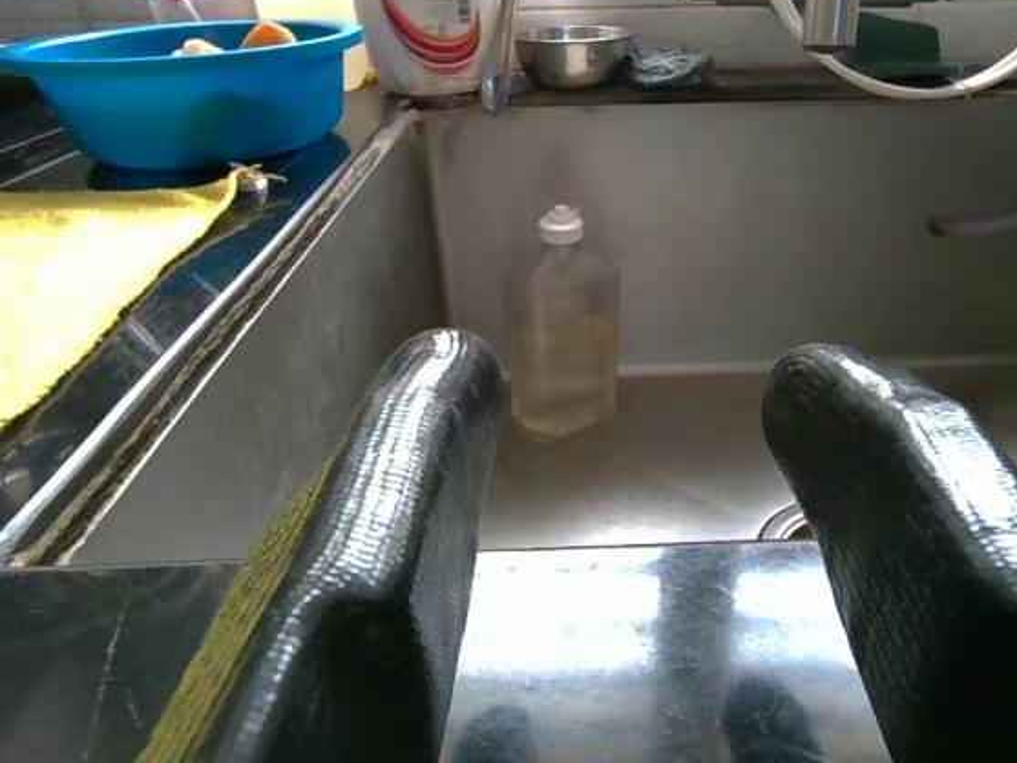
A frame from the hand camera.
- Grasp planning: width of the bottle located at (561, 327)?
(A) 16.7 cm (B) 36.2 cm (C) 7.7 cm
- (C) 7.7 cm
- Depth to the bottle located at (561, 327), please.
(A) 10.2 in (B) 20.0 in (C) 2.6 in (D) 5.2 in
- (B) 20.0 in
